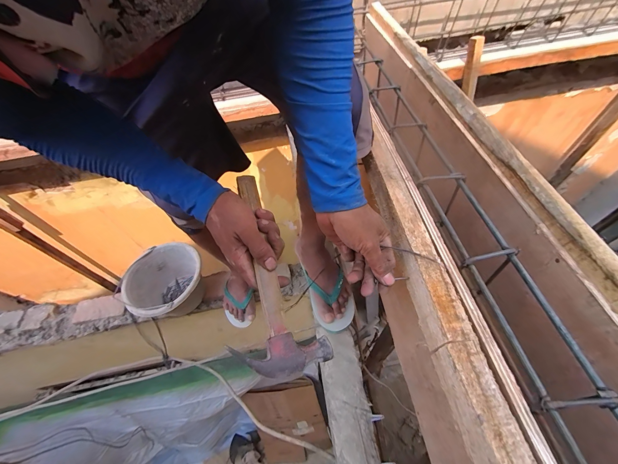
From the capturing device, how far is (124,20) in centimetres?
23.8

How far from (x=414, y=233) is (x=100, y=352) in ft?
6.032

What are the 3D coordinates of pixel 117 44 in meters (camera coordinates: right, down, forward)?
(-0.193, -0.189, 0.268)

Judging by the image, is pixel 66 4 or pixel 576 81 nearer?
pixel 66 4

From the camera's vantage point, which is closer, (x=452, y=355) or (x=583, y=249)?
(x=452, y=355)

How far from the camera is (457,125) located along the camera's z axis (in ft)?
1.775

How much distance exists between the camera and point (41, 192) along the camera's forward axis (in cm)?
149.5

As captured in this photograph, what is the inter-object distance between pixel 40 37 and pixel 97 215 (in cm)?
215.0

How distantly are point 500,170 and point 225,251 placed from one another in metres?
0.465

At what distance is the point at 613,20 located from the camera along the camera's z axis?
51.42 inches

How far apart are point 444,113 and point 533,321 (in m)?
0.430

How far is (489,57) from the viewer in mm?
1253

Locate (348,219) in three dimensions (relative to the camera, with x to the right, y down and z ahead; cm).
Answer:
(4.9, -1.5, 32.5)

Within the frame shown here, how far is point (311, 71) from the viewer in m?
0.286

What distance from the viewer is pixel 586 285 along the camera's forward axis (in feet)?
1.078

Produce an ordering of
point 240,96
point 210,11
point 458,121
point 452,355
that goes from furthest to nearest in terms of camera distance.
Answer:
point 240,96 → point 458,121 → point 210,11 → point 452,355

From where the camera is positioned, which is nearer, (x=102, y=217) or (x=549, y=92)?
(x=549, y=92)

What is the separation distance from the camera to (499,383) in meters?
0.262

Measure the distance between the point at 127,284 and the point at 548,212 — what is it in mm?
1061

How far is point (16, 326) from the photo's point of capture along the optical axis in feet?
3.149

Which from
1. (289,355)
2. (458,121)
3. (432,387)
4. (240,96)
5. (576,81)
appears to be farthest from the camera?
(576,81)

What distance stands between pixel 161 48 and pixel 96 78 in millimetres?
134

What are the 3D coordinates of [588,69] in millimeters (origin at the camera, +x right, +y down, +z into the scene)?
(1527, -888, 1451)
